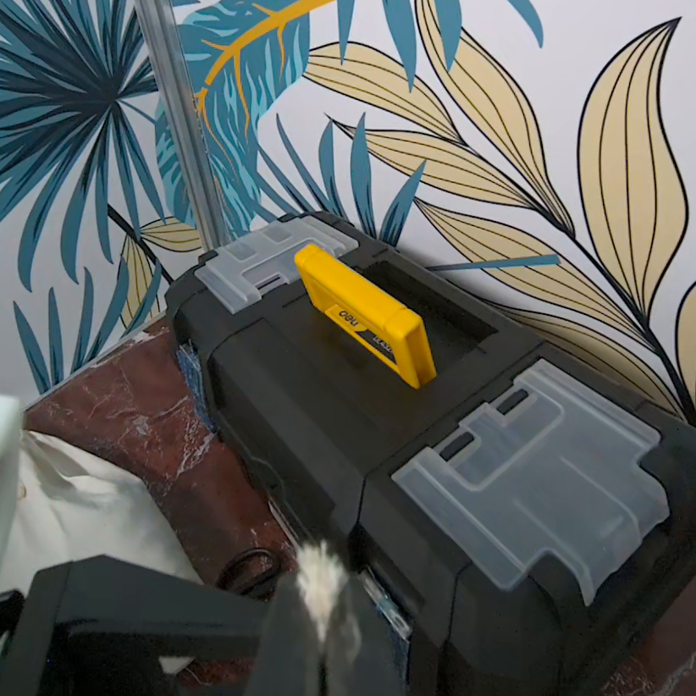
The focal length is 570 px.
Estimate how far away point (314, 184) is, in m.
0.705
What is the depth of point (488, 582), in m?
0.270
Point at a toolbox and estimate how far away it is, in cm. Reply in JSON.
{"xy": [503, 488], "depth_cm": 30.4}
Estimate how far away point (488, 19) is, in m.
0.469
